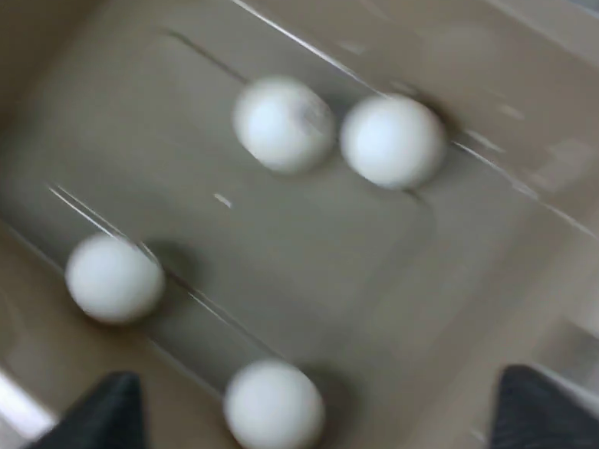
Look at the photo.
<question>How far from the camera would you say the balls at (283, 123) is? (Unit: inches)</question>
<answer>12.2 inches</answer>
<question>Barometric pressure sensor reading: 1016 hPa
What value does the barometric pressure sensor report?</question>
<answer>1016 hPa</answer>
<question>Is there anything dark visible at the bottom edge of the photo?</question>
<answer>Yes, there is.</answer>
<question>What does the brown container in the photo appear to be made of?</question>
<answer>It appears to be made of cardboard.</answer>
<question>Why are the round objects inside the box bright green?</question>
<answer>The round objects inside the box are white, not bright green.</answer>
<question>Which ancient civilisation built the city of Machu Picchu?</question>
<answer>Machu Picchu was built by the Inca civilisation.</answer>
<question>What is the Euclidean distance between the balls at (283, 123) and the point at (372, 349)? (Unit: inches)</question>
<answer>4.3 inches</answer>
